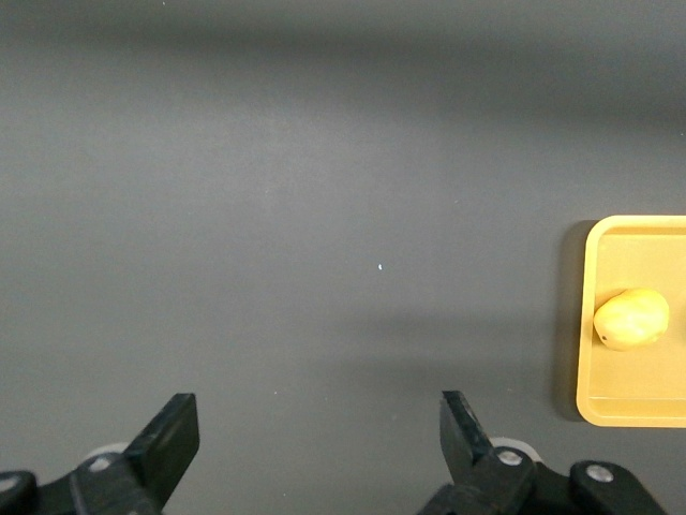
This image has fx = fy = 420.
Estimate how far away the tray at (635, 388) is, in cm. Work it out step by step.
Actual size ≈ 26.3 cm
Edges: (631, 216), (631, 426)
Size in pixels = 426 - 216 = 210 px
Distance from the camera = focal length · actual size / size in pixels = 420 · 26.3 / 210 = 52.6 cm
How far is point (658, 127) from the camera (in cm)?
50.5
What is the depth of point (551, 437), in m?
0.544
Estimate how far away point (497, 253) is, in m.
0.523
